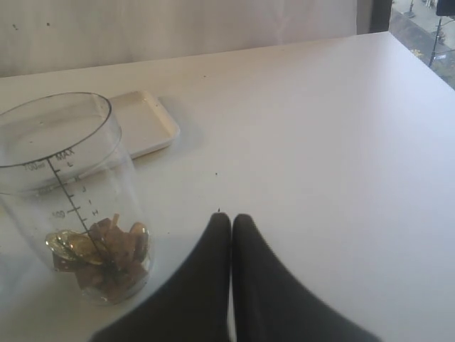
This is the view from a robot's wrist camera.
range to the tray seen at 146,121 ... 527 millimetres
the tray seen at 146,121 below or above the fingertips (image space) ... above
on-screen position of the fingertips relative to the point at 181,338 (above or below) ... above
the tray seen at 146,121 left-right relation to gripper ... left
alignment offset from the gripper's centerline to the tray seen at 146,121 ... 117 millimetres to the left, 63 millimetres down
